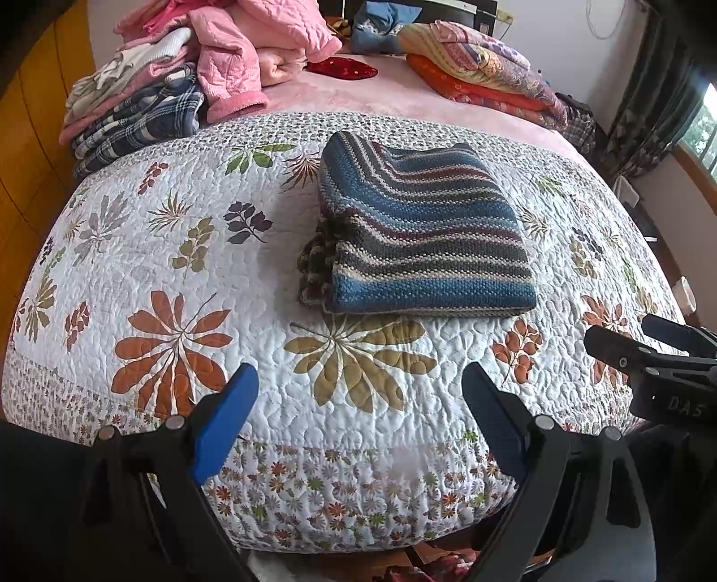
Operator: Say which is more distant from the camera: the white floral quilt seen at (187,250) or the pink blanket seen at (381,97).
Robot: The pink blanket
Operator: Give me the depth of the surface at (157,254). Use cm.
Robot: Approximately 29.9 cm
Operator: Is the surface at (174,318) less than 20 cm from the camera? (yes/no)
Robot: No
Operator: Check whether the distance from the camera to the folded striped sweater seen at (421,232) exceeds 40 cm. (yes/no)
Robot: No
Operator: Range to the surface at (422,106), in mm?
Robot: Approximately 619 mm
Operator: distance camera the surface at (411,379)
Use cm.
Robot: Approximately 25.1 cm
